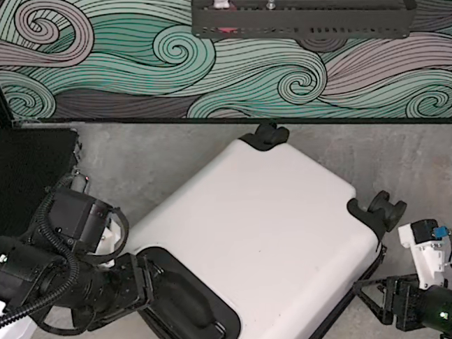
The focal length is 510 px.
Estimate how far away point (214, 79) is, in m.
1.19
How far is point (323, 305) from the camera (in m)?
0.73
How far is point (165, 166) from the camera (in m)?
1.16
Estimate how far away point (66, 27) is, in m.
1.08
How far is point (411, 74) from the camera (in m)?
1.18
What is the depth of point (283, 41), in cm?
115.6
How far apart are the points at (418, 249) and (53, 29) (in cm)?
85.2
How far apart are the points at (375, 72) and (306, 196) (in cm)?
48.9
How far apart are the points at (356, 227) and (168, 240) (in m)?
0.29
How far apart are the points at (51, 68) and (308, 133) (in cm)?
61.9
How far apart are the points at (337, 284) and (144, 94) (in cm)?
69.0
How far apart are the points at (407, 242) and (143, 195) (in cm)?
58.5
